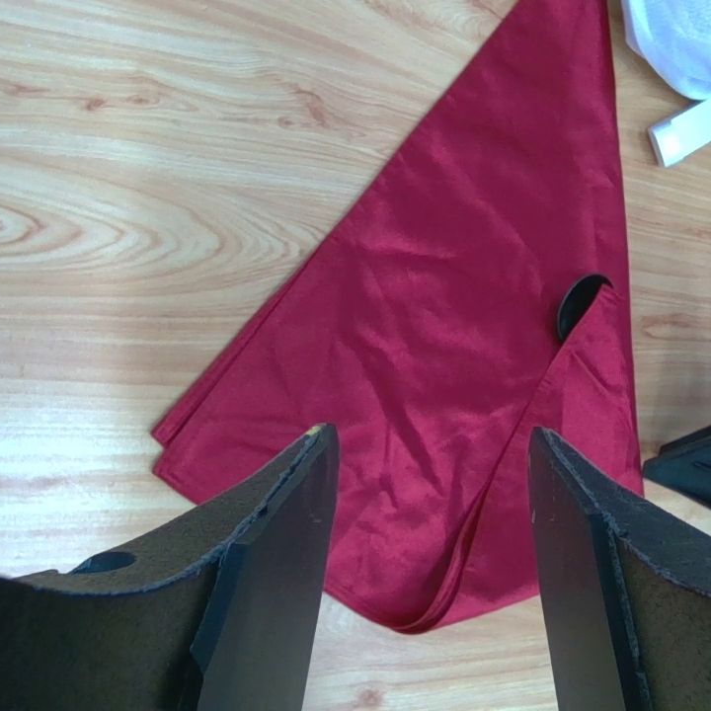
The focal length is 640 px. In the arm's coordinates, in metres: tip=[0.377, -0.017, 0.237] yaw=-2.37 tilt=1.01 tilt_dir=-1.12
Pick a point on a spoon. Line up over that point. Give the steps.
Spoon: pixel (582, 307)
Going straight down, the gripper lands at: (253, 415)
Error right in the image ≈ 0.225 m
Error up in the image ≈ 0.075 m
Image right, in the arm's axes = (cos(yaw), sin(yaw)) = (cos(-2.37), sin(-2.37)) = (-0.717, -0.697)
Image up, in the arm's axes = (-sin(yaw), cos(yaw)) = (0.697, -0.717)
Move = error right · image right + error up · image up = 0.225 · (-0.717, -0.697) + 0.075 · (0.697, -0.717) = (-0.109, -0.211) m
New position = tip + move = (0.377, -0.017) + (-0.109, -0.211) = (0.268, -0.228) m
Length of the move = √((-0.109)² + (-0.211)²) = 0.237 m
Lined up already (within 0.02 m)? 0.237 ≥ 0.02, so no
